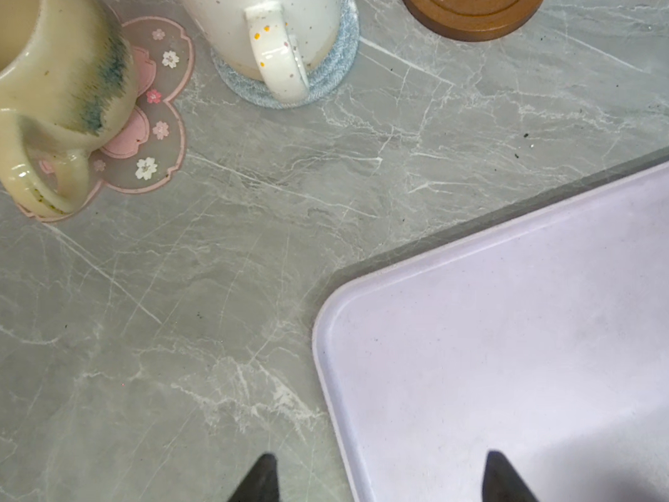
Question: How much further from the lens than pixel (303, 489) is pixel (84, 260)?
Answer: Approximately 0.042 m.

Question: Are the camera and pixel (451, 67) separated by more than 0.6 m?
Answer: Nope

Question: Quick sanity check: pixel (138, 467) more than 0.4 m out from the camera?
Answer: Nope

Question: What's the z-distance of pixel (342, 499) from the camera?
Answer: The depth is 0.248 m.

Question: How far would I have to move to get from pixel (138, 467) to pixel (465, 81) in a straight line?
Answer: approx 0.305 m

